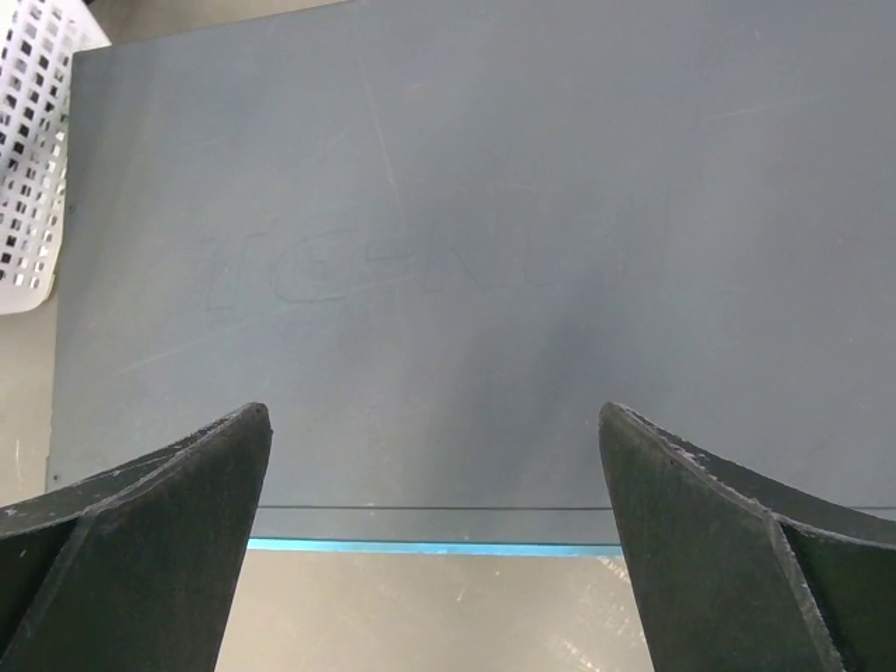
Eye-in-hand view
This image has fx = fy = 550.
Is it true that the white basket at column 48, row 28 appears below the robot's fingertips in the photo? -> no
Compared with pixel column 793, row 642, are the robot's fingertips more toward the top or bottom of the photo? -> top
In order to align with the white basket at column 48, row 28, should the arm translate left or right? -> left
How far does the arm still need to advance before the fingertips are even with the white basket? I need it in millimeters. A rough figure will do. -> approx. 251 mm
